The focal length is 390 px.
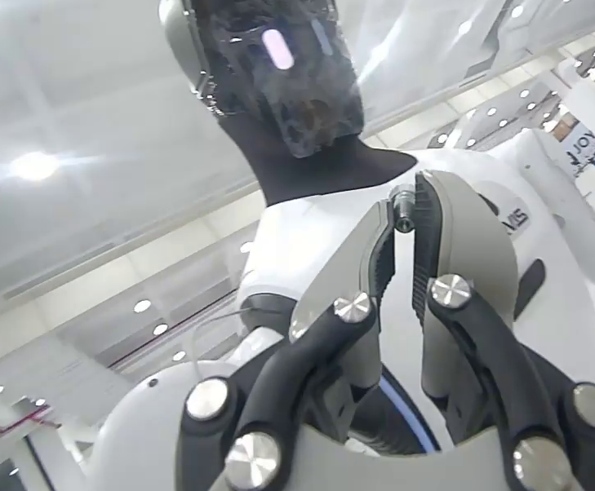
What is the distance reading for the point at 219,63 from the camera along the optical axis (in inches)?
13.65

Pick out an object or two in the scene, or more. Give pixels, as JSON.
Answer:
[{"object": "small silver pin", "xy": [404, 211]}]

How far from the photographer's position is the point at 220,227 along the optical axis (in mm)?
4672

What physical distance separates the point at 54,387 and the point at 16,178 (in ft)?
8.115

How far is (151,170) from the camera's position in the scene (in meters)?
4.114

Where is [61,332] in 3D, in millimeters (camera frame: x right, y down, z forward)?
(-2273, 843, 4398)

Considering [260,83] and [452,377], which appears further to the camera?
[260,83]

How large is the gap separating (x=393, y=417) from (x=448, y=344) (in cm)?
23.7

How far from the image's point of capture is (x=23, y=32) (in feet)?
8.935

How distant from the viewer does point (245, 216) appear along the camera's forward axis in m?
4.727

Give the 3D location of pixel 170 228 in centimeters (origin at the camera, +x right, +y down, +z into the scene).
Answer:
(-138.3, -19.7, 482.1)

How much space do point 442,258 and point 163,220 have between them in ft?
16.046

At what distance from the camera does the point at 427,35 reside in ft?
14.668

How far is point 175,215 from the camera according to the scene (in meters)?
4.785

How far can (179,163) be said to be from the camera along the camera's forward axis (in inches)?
166.10

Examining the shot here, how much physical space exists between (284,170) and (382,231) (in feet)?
0.925

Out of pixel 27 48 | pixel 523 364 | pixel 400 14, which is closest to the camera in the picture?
pixel 523 364

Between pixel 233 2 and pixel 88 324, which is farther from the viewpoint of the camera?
pixel 88 324
